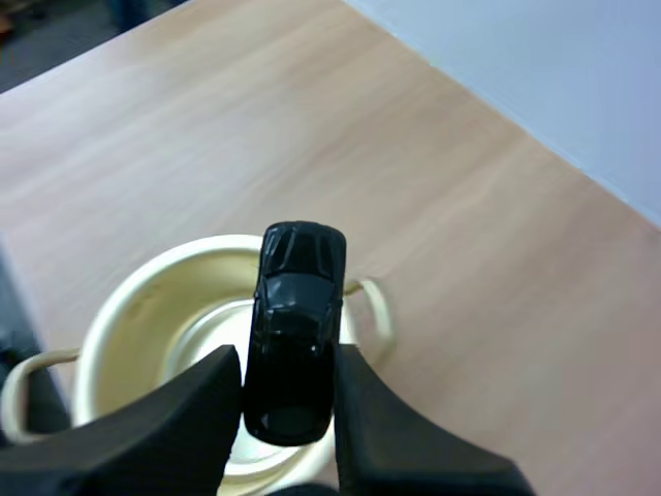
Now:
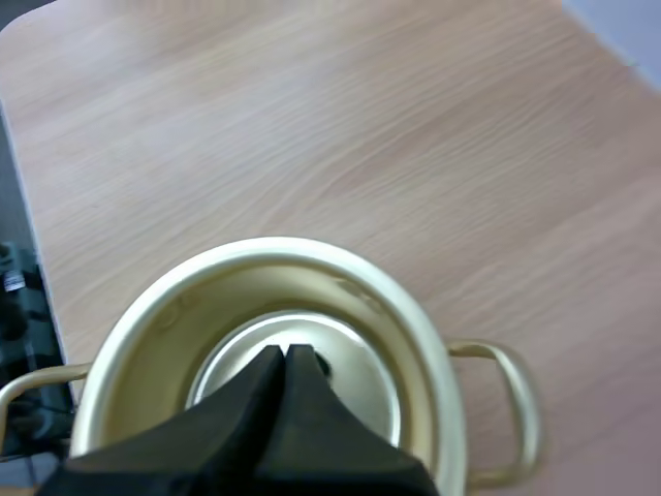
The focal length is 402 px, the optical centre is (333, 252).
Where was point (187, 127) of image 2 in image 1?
[142, 172]
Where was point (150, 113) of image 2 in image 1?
[110, 165]
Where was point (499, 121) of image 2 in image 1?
[380, 138]
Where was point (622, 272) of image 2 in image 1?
[475, 230]
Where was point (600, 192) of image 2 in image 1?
[456, 178]
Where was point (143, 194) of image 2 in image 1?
[112, 227]
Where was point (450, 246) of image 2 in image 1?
[353, 231]
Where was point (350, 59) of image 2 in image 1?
[266, 106]
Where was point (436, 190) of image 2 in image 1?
[339, 193]
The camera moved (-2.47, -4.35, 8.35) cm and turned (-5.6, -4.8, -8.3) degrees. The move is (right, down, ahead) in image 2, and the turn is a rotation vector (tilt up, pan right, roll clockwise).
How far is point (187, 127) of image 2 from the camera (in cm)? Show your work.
Match in image 1: (142, 172)
Lens distortion: small
Corrected for the turn = (142, 172) rotated by (5.6, 4.8, 8.3) degrees = (193, 109)
Shift in y = 109 - 127 = -18 px
Pixels from centre = 109 - 252 = -143 px
Depth = (focal length * move down - pixels from centre * move ahead) / shift = (402 * (-4.35) - (-143) * 8.35) / (-18) = (-1748.7 - (-1194.05)) / (-18) = -554.65 / (-18) = 30.8 cm
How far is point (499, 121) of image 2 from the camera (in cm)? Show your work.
Match in image 1: (380, 138)
Lens distortion: small
Corrected for the turn = (380, 138) rotated by (5.6, 4.8, 8.3) degrees = (436, 103)
Shift in x = 436 - 499 = -63 px
Pixels from centre = 436 - 333 = 103 px
Depth = (focal length * move right - pixels from centre * move ahead) / shift = (402 * (-2.47) - 103 * 8.35) / (-63) = (-992.94 - 860.05) / (-63) = -1852.99 / (-63) = 29.4 cm
